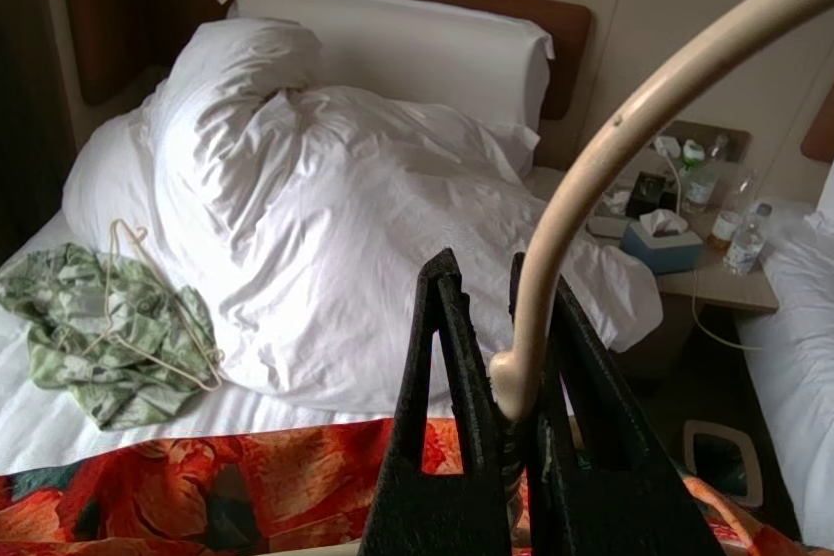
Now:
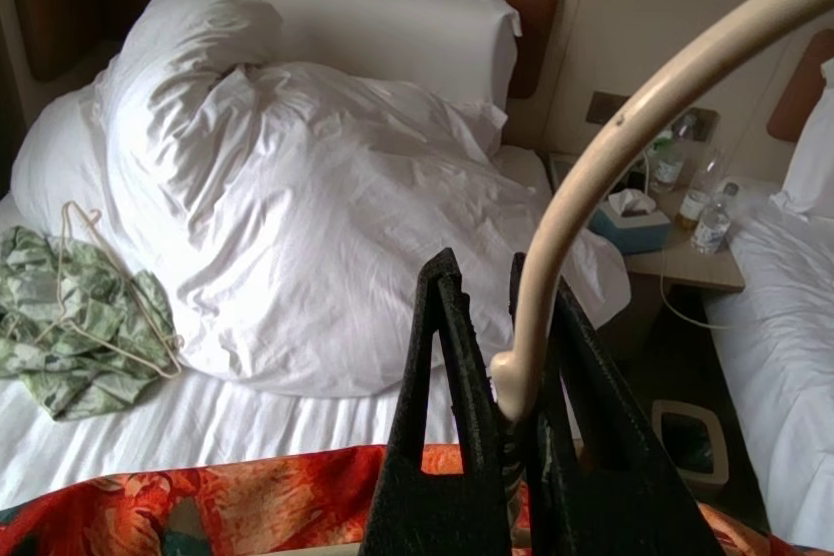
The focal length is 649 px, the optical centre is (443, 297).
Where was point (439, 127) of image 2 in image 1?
[473, 148]
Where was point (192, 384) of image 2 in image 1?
[231, 397]
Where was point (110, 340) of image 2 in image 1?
[154, 353]
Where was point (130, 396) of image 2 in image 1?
[172, 408]
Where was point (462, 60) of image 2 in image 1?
[496, 83]
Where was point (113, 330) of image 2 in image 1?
[157, 344]
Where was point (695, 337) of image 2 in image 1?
[728, 359]
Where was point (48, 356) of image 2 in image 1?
[95, 368]
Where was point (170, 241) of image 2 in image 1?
[213, 258]
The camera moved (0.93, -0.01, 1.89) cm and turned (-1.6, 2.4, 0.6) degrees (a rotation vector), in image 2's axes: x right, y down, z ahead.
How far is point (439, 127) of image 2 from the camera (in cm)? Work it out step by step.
Match in image 1: (473, 148)
Lens distortion: small
Without the rotation = (473, 148) rotated by (1.6, -2.4, -0.6) degrees = (444, 129)
Disparity in x = 444 − 439 = 5 px, too small to triangulate
Depth ≈ 132.6 cm
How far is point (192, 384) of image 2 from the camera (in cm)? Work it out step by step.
Match in image 1: (231, 397)
Lens distortion: small
Without the rotation = (231, 397) rotated by (1.6, -2.4, -0.6) degrees = (202, 382)
Disparity in x = 202 − 192 = 10 px
Pixels from centre = 202 − 443 = -241 px
Depth = (focal length × move right − pixels from centre × move ahead) / disparity = (649 × 0.93 − (-241) × 1.89) / 10 = (603.57 − (-455.49)) / 10 = 1059.06 / 10 = 105.9 cm
